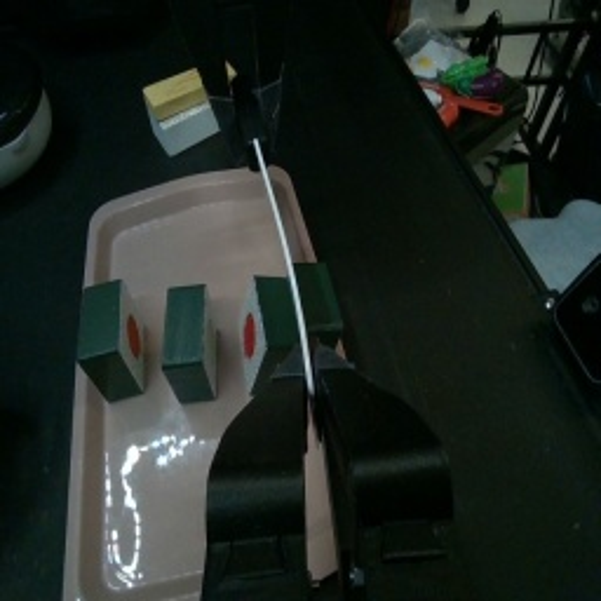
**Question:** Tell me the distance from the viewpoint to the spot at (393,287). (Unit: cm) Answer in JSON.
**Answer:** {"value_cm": 28.4}

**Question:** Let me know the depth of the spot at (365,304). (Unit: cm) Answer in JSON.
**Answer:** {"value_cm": 27.6}

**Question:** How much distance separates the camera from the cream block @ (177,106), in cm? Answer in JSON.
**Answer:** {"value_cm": 34.0}

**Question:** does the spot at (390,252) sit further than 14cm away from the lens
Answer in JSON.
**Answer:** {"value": true}

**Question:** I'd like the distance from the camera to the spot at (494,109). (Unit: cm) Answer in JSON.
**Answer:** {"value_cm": 77.8}

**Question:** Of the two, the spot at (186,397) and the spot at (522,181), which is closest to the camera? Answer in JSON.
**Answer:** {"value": "spot at (186,397)"}

